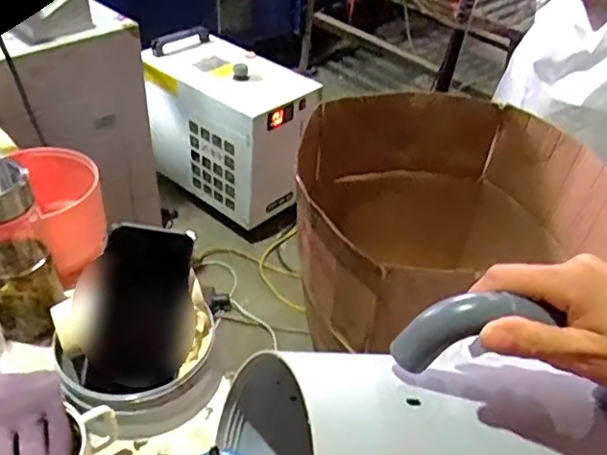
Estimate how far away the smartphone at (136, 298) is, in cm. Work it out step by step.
Edges: (132, 223), (132, 393)
True span across the line of sight ≈ 16.6 cm
Span in the image = 393 − 223 = 170 px
Focal length ≈ 600 px
Depth = focal length × true span / span in the image = 600 × 16.6 / 170 = 58.6 cm
